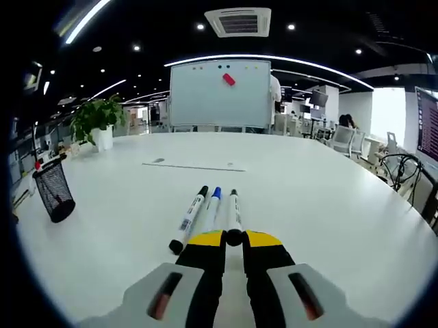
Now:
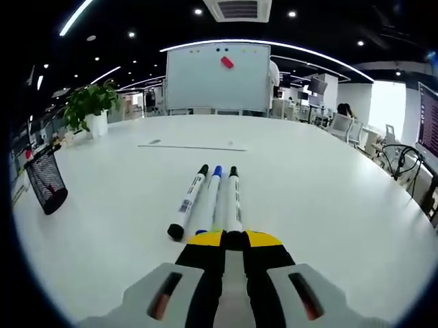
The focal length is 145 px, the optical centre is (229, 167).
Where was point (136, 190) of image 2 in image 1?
[141, 208]
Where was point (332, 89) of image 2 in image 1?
[333, 101]
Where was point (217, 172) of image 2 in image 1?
[217, 193]
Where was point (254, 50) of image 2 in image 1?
[255, 66]
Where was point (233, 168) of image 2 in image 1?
[233, 191]
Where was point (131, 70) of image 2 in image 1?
[136, 84]
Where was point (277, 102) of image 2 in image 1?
[279, 117]
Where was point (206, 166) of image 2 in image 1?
[205, 187]
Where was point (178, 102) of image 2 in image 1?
[182, 118]
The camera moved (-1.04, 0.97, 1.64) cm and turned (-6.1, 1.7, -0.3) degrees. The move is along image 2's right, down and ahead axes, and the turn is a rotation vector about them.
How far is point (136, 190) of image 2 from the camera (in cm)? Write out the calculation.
Same point in image 1: (141, 208)
Lens distortion: too large to triangulate
Estimated depth ≈ 17.6 cm
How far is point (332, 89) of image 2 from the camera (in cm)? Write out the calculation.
Same point in image 1: (333, 101)
Lens distortion: too large to triangulate
Estimated depth ≈ 426.8 cm
